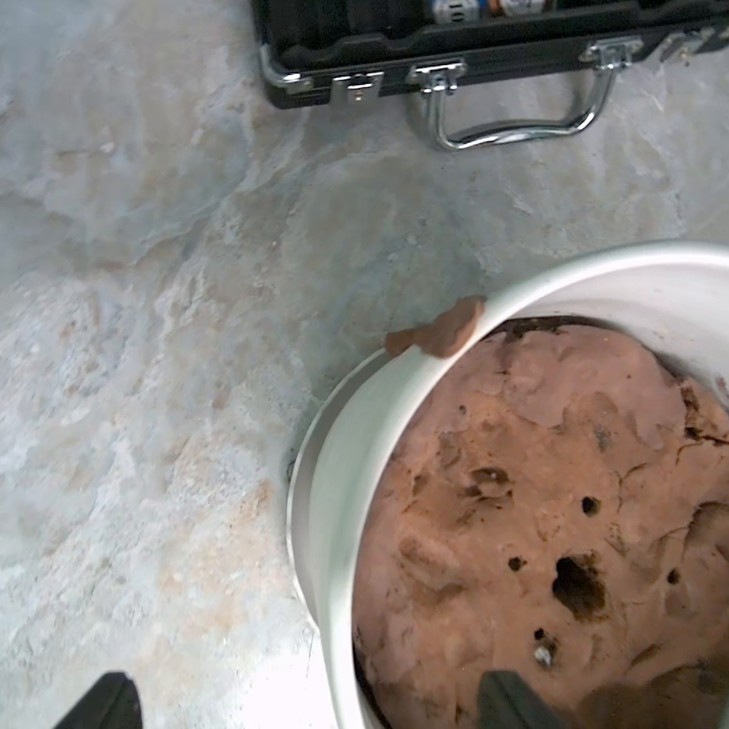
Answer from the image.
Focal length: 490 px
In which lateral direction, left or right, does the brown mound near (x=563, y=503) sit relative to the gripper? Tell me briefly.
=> Confirmed: right.
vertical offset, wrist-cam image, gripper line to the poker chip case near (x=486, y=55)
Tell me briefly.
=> Should be 5.3 inches up.
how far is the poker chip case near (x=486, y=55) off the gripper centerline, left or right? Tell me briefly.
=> It comes to 3.9 inches right.
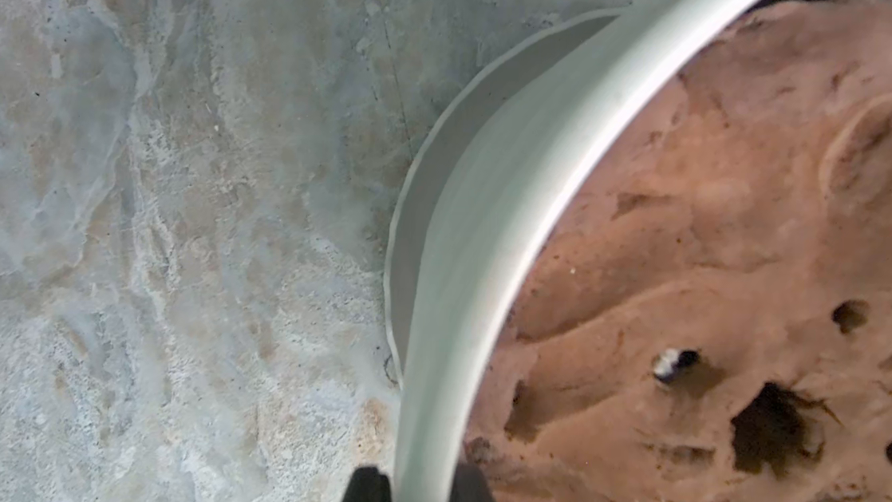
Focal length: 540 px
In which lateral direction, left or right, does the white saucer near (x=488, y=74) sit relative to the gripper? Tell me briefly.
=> Confirmed: right.
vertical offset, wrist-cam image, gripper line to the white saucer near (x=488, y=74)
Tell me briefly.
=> Should be 0.9 inches up.
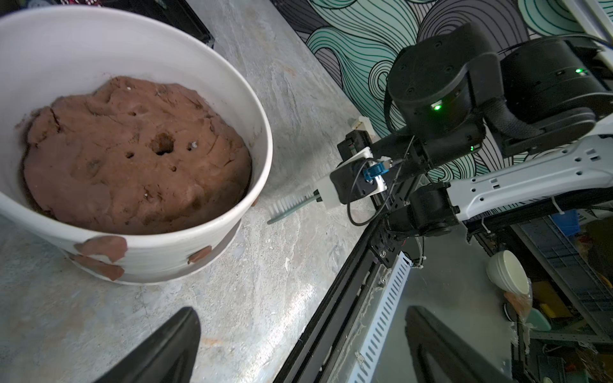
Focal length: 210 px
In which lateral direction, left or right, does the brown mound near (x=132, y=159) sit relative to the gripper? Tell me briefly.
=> Confirmed: left.
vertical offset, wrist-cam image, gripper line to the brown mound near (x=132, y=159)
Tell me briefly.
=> Should be 1.0 inches up.
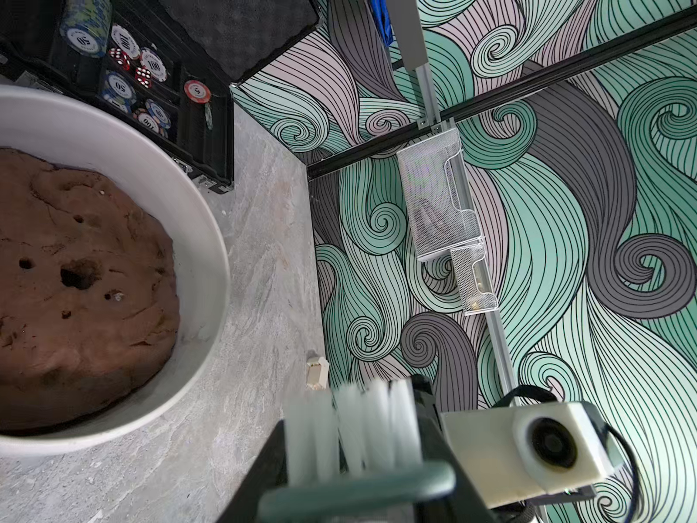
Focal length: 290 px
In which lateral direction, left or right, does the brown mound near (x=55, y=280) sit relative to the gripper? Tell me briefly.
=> Confirmed: left.
